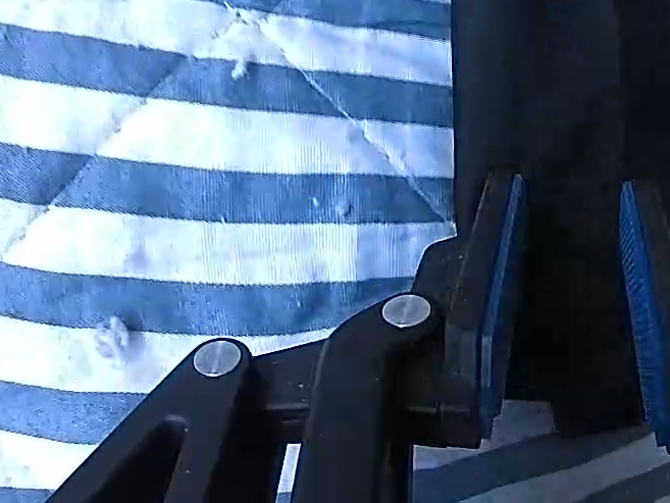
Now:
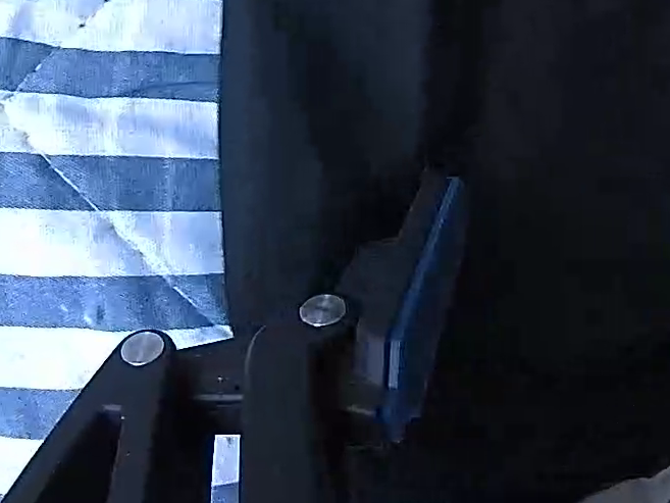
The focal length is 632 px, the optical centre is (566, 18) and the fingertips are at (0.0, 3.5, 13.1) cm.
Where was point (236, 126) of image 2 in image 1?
[464, 66]
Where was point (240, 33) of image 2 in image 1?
out of view
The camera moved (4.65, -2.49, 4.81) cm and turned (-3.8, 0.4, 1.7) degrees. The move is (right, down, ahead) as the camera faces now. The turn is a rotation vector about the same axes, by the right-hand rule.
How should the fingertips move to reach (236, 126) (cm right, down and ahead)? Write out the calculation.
Same point in image 1: (464, 66)
Lens distortion: too large to triangulate
Estimated depth ≈ 12.2 cm
Right of the camera ≈ -7.2 cm
Down from the camera ≈ 2.3 cm
From the fingertips = (right, down, depth) - fingertips = (-7.2, 2.3, 12.2) - (0.0, 3.5, 13.1) = (-7.2, -1.2, -0.9) cm
Between the fingers? no
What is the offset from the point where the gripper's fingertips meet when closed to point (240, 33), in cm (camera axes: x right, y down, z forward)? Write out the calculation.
Same point in image 1: out of view, so can't triangulate
Estimated depth ≈ 12.7 cm
Right of the camera ≈ -7.3 cm
Down from the camera ≈ 0.3 cm
From the fingertips = (right, down, depth) - fingertips = (-7.3, 0.3, 12.7) - (0.0, 3.5, 13.1) = (-7.3, -3.2, -0.4) cm
Between the fingers? no
